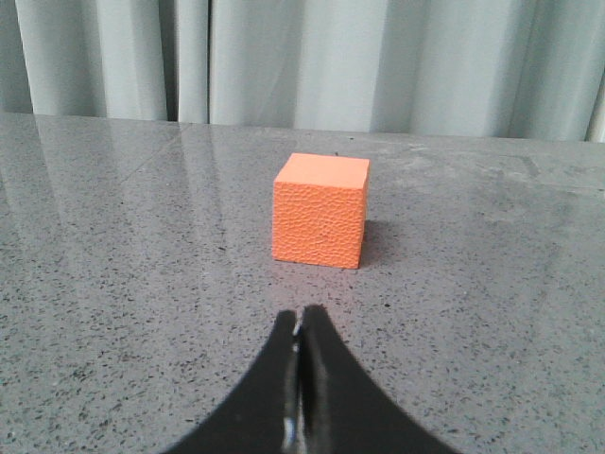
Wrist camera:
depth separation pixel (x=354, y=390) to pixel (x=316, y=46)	55.2 cm.
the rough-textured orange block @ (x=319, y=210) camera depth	30.4 cm.
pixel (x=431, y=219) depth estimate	39.8 cm.
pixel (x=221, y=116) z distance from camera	66.2 cm.
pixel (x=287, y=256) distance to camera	32.4 cm.
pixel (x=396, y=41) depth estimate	61.4 cm.
